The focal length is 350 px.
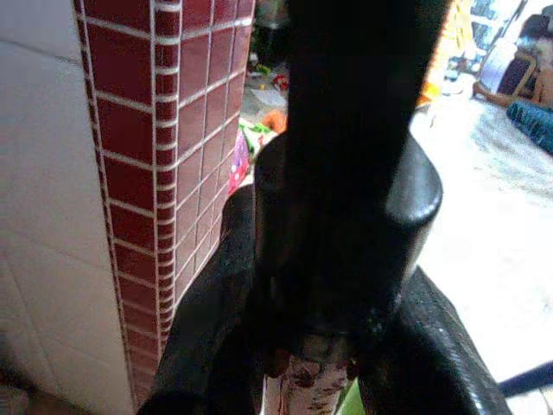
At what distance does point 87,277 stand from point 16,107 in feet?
0.631

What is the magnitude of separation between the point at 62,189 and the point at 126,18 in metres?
0.175

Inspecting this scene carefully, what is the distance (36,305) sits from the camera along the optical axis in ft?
1.515

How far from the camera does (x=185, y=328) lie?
59 mm

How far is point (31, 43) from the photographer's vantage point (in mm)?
231

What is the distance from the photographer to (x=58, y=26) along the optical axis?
218 millimetres

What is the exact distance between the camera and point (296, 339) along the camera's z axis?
0.209ft

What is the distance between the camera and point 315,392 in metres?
0.080

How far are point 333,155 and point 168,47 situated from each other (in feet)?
0.652

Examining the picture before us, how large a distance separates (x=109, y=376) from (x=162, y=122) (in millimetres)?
467

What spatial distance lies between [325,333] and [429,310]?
0.018 m

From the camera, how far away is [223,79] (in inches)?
12.38

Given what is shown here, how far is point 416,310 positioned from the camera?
0.061 meters

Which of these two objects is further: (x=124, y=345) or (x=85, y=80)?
(x=124, y=345)

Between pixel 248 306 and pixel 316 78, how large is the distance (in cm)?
3.9

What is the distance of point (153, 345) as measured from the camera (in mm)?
428

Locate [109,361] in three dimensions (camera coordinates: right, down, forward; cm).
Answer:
(-24.3, 22.0, 50.0)

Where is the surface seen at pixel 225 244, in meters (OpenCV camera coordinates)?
(-0.011, 0.007, 0.071)

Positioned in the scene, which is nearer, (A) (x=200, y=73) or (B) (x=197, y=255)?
(A) (x=200, y=73)

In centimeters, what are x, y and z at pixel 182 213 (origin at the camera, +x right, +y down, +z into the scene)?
(-9.0, 0.6, 32.8)

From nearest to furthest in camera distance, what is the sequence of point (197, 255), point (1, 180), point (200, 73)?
point (200, 73)
point (1, 180)
point (197, 255)

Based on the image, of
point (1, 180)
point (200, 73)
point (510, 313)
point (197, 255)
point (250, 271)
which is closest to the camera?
point (250, 271)
